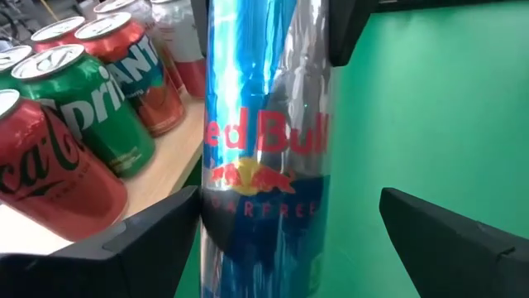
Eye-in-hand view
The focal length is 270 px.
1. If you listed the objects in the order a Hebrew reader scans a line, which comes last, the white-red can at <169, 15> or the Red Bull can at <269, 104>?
the white-red can
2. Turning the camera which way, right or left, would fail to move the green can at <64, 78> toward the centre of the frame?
right
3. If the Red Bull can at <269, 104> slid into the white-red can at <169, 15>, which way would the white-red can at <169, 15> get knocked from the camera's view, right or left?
left
